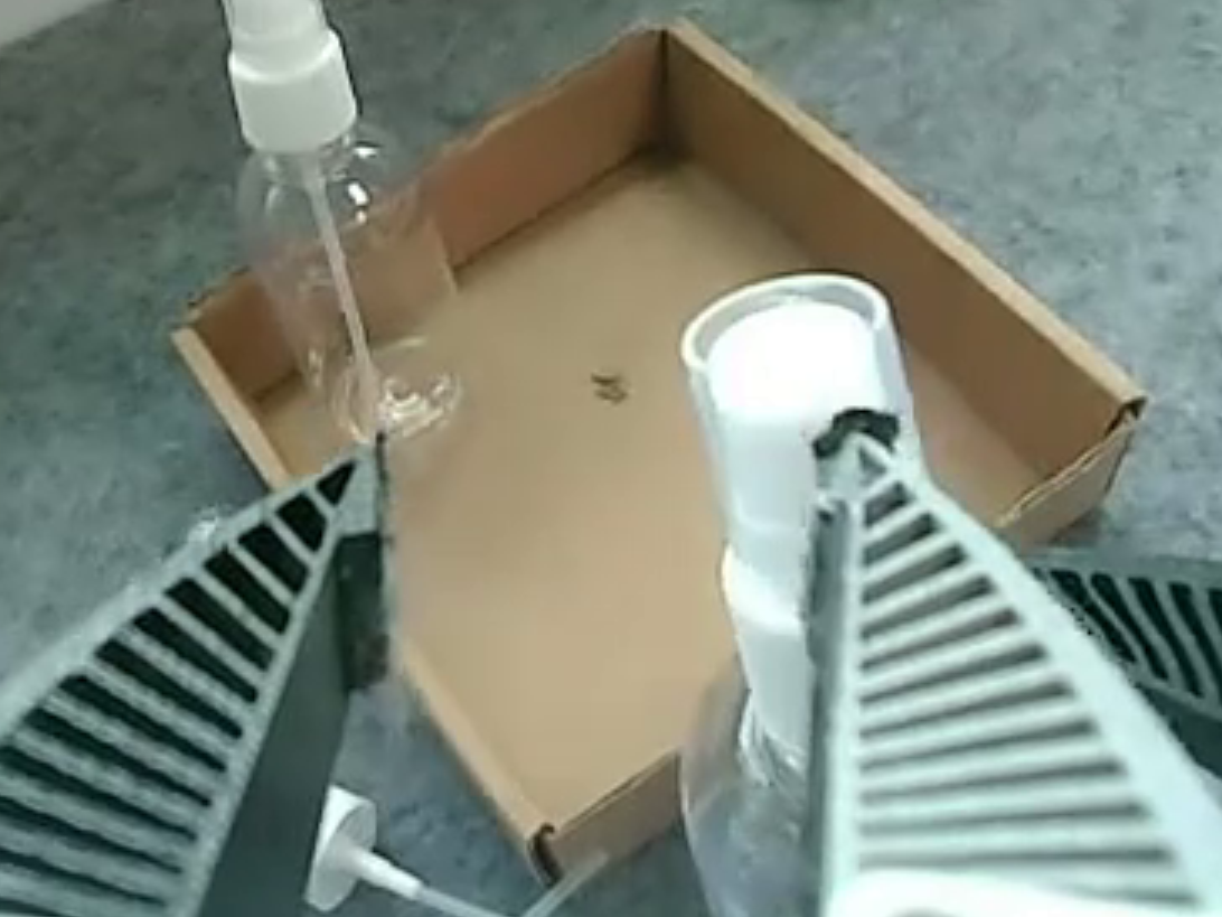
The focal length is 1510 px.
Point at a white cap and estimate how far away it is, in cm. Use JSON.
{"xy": [290, 82], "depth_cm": 28.8}
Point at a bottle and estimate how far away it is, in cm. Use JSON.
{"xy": [344, 240], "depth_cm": 32.0}
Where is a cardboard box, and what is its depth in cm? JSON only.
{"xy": [649, 183], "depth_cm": 41.4}
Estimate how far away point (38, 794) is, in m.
0.094
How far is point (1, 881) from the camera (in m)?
0.088
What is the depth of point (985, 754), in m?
0.090
